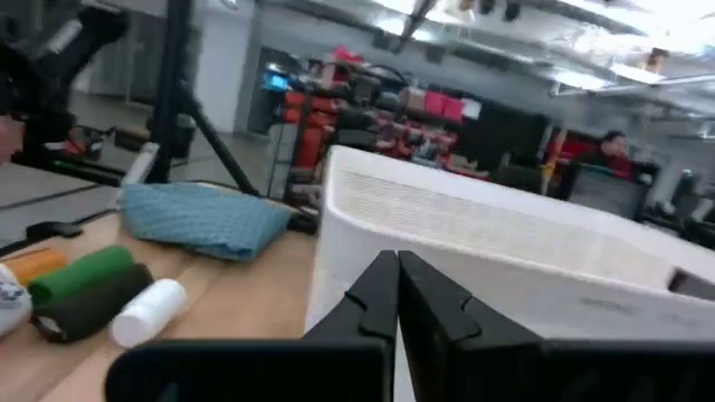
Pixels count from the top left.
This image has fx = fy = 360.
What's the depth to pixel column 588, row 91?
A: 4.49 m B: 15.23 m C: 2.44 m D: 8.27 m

A: 4.49 m

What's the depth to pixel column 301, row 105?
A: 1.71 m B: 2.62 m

B: 2.62 m

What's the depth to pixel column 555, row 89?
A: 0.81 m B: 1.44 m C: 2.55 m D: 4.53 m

D: 4.53 m

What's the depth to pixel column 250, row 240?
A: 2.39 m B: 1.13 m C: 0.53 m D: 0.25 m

C: 0.53 m

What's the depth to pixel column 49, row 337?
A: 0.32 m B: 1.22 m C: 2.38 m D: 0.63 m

A: 0.32 m

